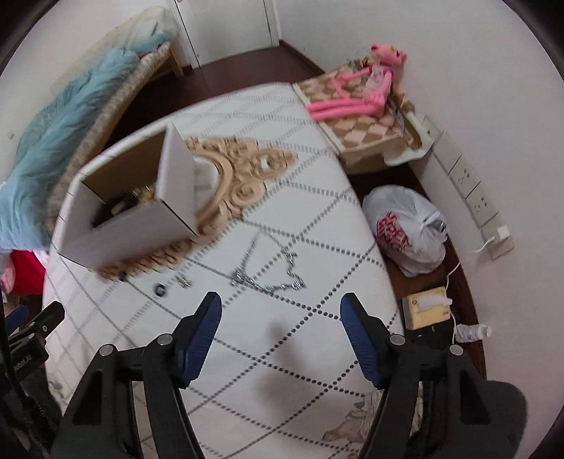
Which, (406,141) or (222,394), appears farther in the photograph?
(406,141)

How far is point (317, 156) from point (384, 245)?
0.372 meters

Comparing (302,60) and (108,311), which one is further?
(302,60)

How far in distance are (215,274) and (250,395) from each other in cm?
11.6

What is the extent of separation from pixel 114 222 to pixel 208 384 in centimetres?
16.9

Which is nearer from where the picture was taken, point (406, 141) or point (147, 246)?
point (147, 246)

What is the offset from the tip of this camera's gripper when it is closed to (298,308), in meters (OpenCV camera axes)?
(0.014, 0.021, 0.047)

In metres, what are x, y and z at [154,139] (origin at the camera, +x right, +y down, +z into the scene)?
(-0.155, -0.122, 0.213)

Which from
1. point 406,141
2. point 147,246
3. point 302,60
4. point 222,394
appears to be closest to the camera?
point 222,394

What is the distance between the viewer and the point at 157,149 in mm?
226

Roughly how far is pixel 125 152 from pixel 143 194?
6.7 centimetres

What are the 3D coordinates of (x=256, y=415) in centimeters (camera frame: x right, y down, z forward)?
(-2.0, 14.9, 13.9)

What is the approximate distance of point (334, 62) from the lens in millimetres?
866

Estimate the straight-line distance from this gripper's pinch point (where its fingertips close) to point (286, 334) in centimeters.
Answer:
5.7

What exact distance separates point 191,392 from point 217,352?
52mm

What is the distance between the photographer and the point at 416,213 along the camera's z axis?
1.612 ft

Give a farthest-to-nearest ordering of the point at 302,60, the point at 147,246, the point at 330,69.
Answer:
the point at 302,60
the point at 330,69
the point at 147,246

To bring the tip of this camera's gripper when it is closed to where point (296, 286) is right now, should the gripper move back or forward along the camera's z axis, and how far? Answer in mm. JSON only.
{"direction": "forward", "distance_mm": 54}

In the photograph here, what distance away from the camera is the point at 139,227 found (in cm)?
17.4

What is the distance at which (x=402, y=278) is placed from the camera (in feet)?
1.857

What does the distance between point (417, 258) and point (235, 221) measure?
1.582 feet

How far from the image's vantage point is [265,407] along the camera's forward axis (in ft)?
0.467

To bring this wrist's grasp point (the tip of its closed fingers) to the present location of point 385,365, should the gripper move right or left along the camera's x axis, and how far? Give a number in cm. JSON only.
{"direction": "right", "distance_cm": 3.7}

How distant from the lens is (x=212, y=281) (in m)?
0.195

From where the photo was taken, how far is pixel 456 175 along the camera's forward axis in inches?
16.96

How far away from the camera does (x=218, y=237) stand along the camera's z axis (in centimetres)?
21.4

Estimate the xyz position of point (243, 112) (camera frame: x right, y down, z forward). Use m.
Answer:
(-0.061, -0.207, 0.305)
